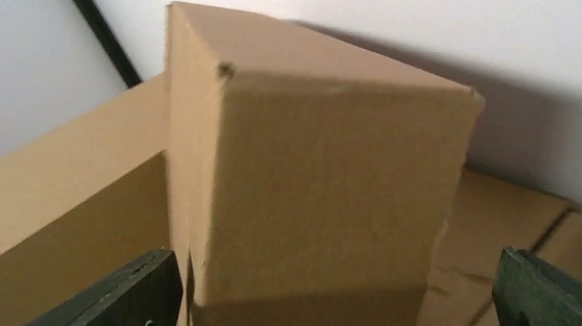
(1) Tell me whether the box near (83, 190) sits left of the fingers.
Solution: yes
(2) The box near (83, 190): how far in front of the fingers, along the direction the hand points?
Solution: around 12.7 centimeters
